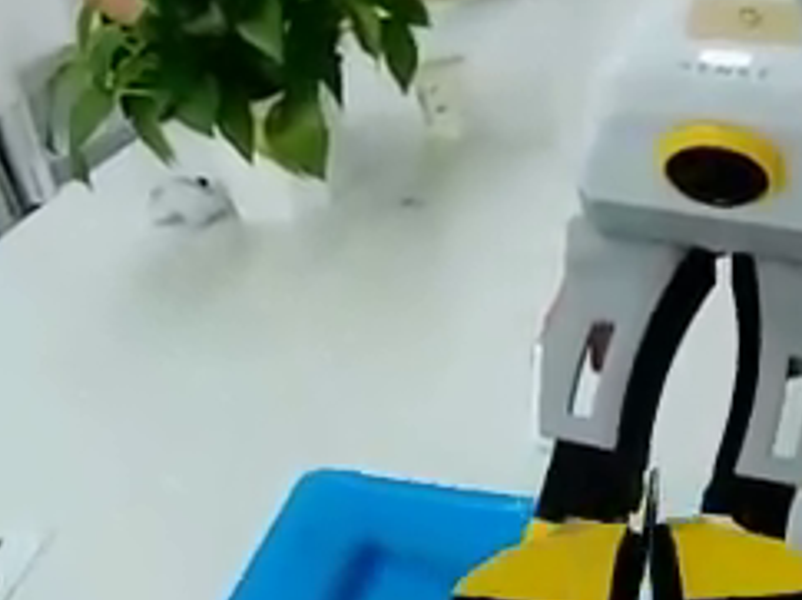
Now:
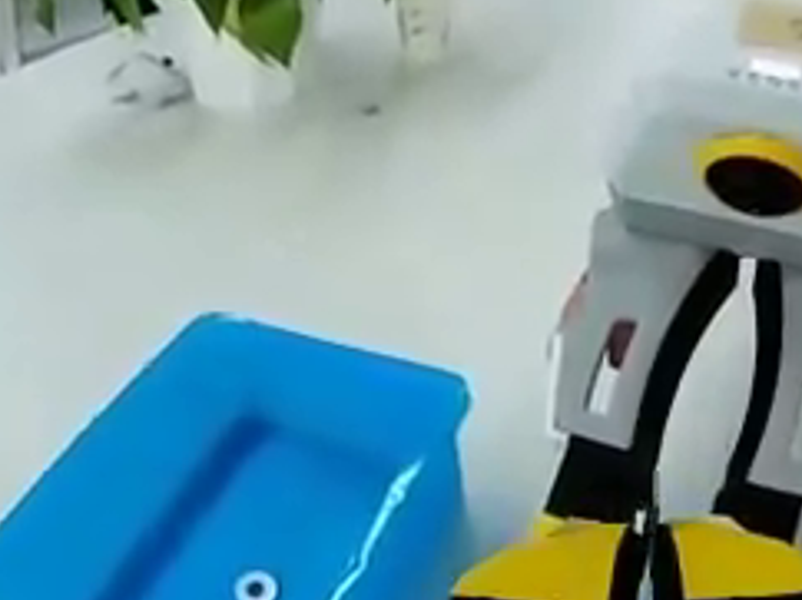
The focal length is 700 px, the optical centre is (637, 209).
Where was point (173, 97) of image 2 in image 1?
[215, 215]
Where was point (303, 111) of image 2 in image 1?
[343, 210]
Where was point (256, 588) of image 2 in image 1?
out of view
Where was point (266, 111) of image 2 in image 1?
[308, 217]
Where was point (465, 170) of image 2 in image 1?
[511, 255]
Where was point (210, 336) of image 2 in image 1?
[316, 486]
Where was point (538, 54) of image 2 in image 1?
[559, 107]
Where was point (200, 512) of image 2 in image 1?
out of view
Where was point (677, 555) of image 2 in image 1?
on the gripper
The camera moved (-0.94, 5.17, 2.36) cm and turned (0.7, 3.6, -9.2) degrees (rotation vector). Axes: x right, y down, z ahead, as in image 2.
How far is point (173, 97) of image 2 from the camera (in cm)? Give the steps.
Match in image 1: (215, 215)
Lens distortion: too large to triangulate
Estimated depth ~ 60.9 cm
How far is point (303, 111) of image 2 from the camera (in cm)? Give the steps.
Match in image 1: (343, 210)
Lens distortion: too large to triangulate
Estimated depth ~ 59.5 cm
